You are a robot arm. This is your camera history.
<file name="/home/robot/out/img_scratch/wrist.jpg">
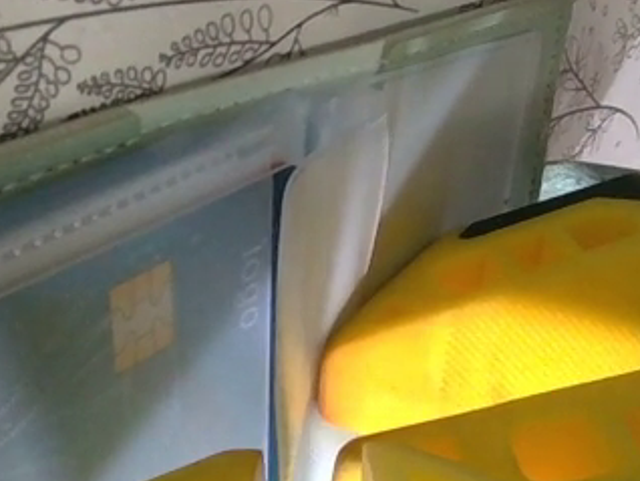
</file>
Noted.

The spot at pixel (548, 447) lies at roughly 3.7 in from the camera.
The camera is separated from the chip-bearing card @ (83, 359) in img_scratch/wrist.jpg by 3.1 in.
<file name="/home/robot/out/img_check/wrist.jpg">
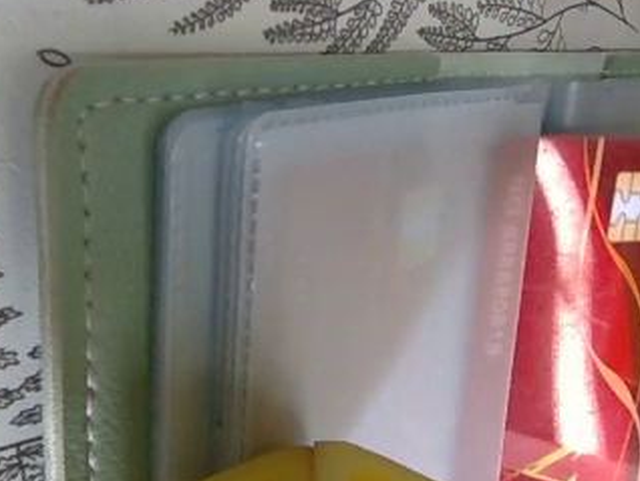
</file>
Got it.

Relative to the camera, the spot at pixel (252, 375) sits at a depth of 3.4 in.
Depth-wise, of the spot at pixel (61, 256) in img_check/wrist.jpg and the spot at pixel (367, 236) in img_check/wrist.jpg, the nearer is the spot at pixel (61, 256) in img_check/wrist.jpg.
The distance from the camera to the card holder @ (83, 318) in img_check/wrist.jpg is 2.9 in.
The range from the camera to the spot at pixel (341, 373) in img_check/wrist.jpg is 3.8 in.
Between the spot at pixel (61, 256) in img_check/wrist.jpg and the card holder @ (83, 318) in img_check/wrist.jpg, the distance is 0.3 in.
